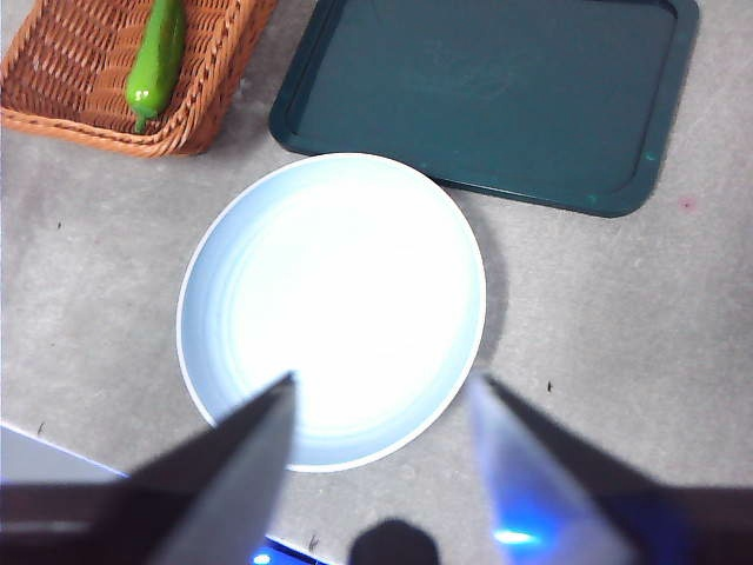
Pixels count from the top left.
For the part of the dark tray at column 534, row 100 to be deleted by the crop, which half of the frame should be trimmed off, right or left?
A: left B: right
B: right
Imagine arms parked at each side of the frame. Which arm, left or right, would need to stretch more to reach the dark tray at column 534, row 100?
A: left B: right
A: left
